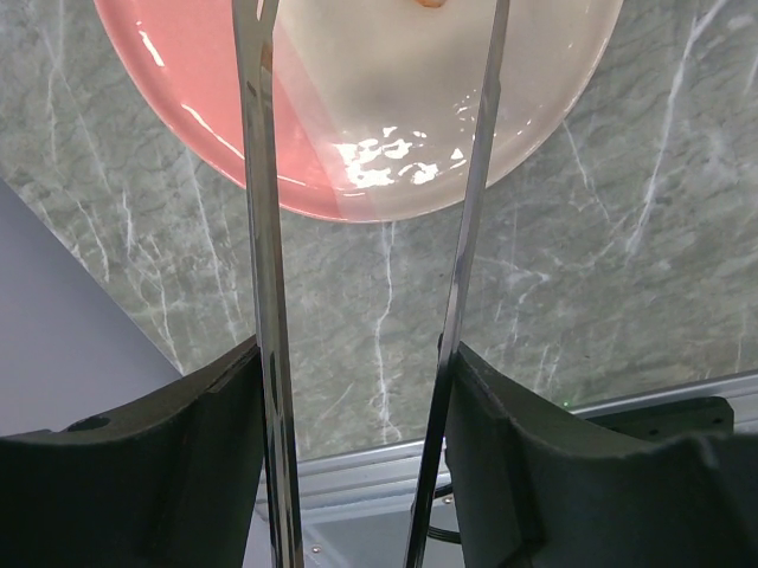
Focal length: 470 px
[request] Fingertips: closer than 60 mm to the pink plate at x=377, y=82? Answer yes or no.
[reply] no
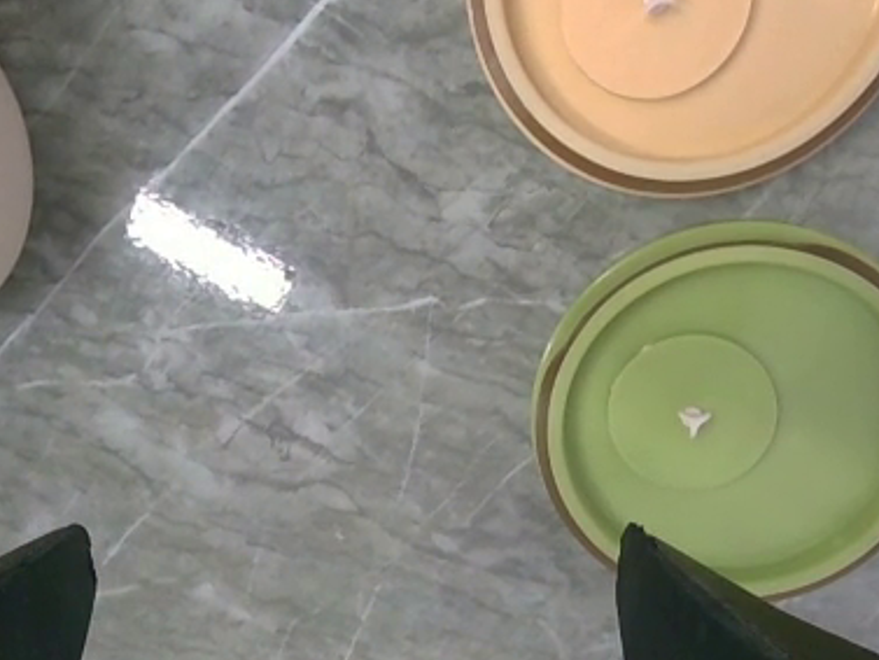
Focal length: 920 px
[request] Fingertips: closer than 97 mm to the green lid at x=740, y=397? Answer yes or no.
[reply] no
